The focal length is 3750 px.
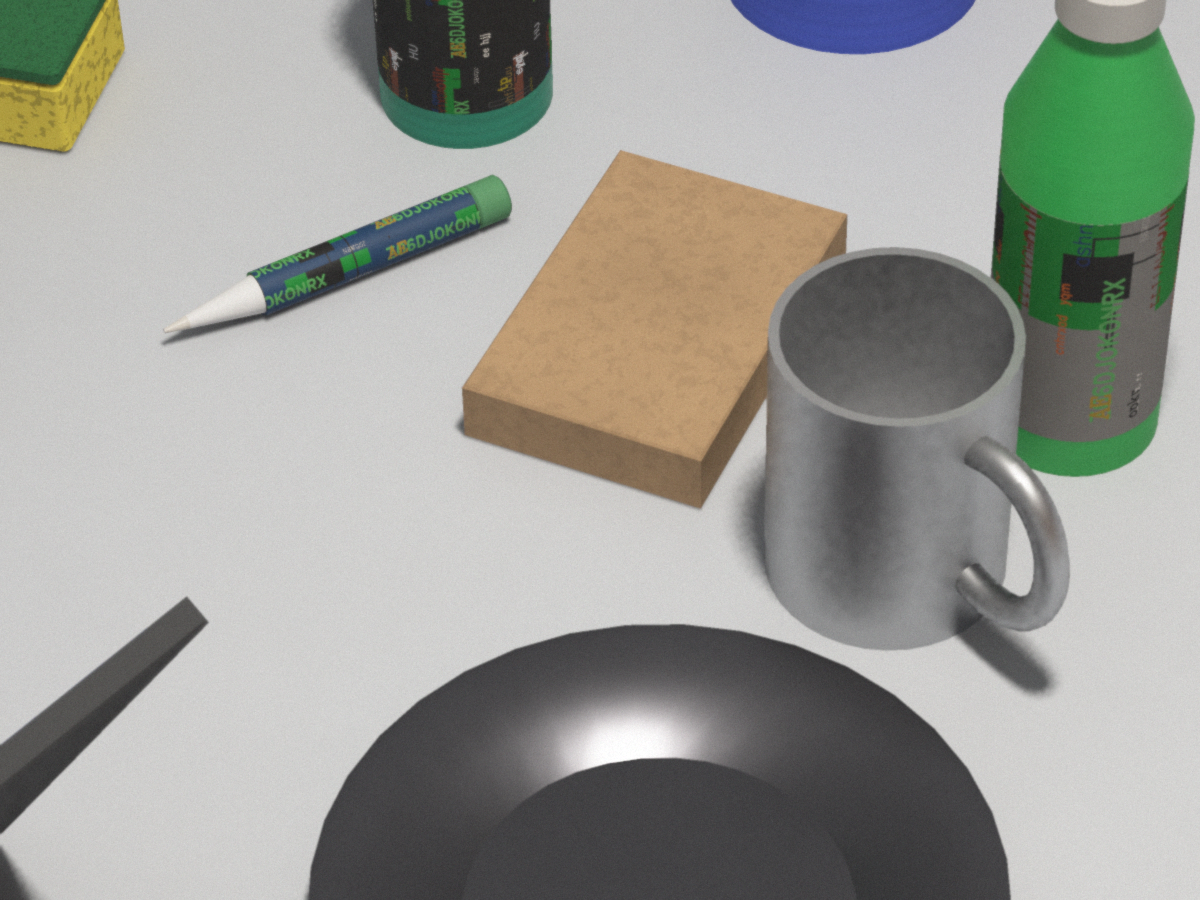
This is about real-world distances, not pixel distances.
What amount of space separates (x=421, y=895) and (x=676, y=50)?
14.43 inches

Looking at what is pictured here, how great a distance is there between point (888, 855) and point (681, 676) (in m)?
0.082

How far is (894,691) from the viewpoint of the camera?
3.478ft

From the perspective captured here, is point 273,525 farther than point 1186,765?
Yes

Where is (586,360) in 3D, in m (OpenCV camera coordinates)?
(-0.004, -0.027, 1.124)

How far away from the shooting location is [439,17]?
118.6 cm

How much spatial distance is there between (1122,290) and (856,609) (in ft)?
0.386

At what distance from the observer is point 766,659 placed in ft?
3.451

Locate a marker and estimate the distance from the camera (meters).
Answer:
(356, 253), 1.173 meters

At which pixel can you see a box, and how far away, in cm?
(649, 328), 113.3 cm

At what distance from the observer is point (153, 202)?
121.0cm

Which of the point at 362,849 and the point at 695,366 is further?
the point at 695,366

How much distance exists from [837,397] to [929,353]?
0.101 ft

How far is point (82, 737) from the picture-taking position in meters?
0.890

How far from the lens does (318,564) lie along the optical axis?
1.098 metres

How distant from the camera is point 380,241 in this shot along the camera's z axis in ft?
3.857

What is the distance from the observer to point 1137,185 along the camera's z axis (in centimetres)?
103.5

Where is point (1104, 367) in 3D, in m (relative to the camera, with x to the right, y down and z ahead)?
(0.146, -0.024, 1.084)

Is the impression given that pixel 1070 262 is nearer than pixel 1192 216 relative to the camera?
Yes
